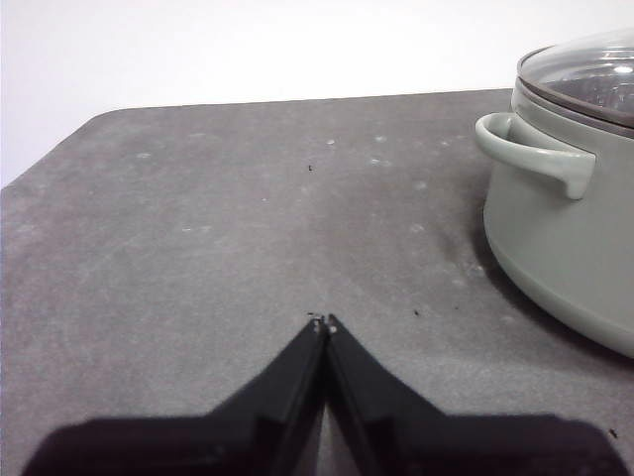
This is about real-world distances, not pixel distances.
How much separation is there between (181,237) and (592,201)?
32.1cm

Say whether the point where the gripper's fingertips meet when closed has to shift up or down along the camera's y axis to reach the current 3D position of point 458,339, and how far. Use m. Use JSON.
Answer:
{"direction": "down", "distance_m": 0.038}

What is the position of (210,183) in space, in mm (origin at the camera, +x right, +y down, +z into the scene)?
(-127, -61, 503)

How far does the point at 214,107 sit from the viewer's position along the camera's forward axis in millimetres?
753

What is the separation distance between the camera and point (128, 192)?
1.610ft

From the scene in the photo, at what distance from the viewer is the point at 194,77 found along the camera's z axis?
743mm

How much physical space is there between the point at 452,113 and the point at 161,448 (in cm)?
68.1

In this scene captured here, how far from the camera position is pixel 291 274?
0.356 m

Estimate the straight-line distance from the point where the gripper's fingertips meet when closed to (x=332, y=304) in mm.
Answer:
192

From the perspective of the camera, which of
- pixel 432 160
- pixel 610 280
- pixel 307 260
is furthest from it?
pixel 432 160

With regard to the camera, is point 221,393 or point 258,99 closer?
point 221,393

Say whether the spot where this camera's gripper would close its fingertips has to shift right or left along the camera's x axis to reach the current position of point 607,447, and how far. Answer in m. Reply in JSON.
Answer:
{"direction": "right", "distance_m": 0.033}

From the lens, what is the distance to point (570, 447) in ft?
0.171

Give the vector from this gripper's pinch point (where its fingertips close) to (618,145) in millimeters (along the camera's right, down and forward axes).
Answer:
(138, -71, 79)

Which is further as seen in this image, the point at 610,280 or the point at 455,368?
the point at 455,368

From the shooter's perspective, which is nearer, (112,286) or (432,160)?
(112,286)

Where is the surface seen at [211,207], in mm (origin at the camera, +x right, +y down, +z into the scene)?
(-114, -31, 454)

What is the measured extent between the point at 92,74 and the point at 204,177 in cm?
36.9

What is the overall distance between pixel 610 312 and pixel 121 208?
1.398 feet

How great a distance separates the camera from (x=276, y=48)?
0.726 meters

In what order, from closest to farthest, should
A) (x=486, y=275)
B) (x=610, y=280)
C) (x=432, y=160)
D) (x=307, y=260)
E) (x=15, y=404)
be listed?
(x=610, y=280) → (x=15, y=404) → (x=486, y=275) → (x=307, y=260) → (x=432, y=160)

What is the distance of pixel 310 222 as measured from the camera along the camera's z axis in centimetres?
42.3

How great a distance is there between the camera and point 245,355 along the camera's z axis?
0.938 ft

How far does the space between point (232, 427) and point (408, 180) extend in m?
0.453

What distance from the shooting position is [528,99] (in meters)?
0.265

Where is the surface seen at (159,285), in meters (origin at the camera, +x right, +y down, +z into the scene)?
(-0.128, 0.036, 0.350)

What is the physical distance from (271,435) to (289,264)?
0.995ft
